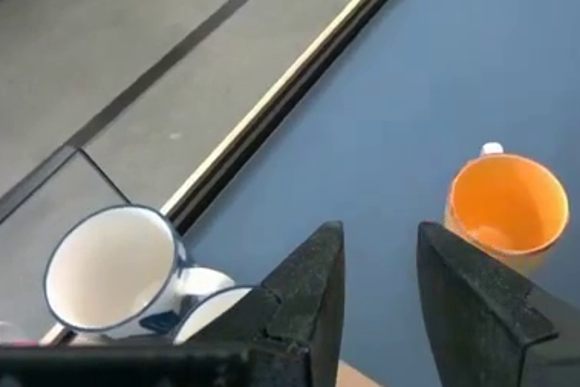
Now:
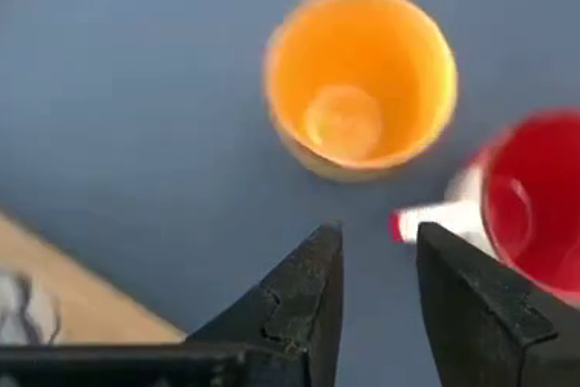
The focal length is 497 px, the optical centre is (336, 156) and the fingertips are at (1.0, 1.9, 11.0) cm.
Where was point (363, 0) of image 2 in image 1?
[499, 158]
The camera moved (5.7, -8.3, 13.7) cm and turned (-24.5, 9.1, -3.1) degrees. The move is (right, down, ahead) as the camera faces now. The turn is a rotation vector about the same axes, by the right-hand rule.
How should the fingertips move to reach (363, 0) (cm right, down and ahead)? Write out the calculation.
Match in image 1: (499, 158)
Lens distortion: small
Corrected for the turn = (499, 158) rotated by (24.5, -9.1, 3.1) degrees = (430, -56)
Parallax in x = 430 - 363 = 67 px
Pixels from centre = 430 - 336 = 94 px
Depth = (focal length * move right - pixels from centre * move ahead) / parallax = (497 * 5.7 - 94 * 13.7) / 67 = (2832.9 - 1287.8) / 67 = 1545.1 / 67 = 23.1 cm
Right of the camera = (x - centre x) * depth / focal length = (363 - 336) * 23.1 / 497 = 1.3 cm
Down from the camera = (y - centre y) * depth / focal length = (0 - 156) * 23.1 / 497 = -7.3 cm
From the fingertips = (right, down, depth) - fingertips = (1.3, -7.3, 23.1) - (1.0, 1.9, 11.0) = (0.3, -9.2, 12.1) cm
Between the fingers? no
